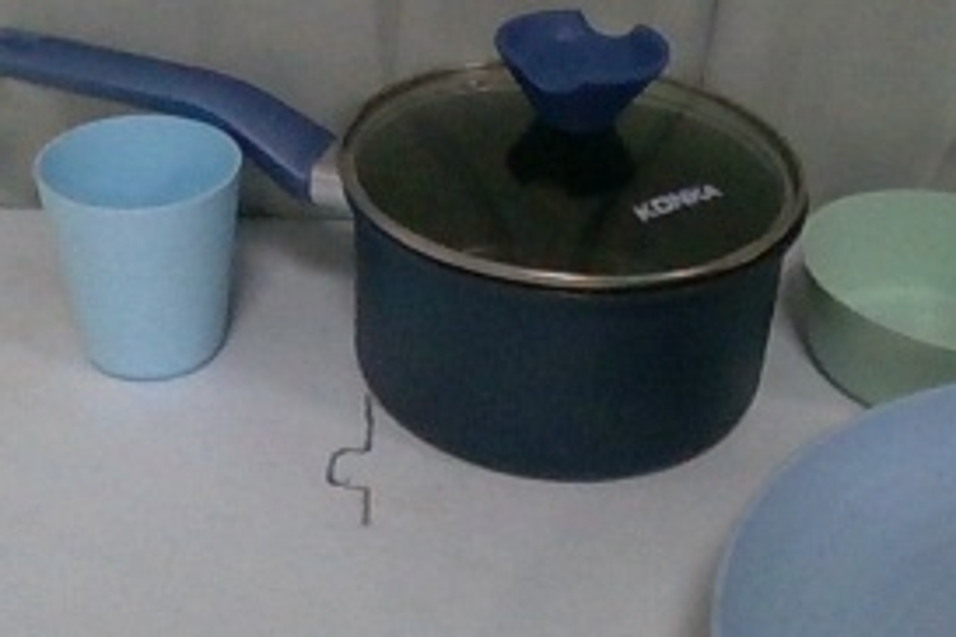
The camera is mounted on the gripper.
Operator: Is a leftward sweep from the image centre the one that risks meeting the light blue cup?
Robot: Yes.
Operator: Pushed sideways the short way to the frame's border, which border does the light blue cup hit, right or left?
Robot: Left.
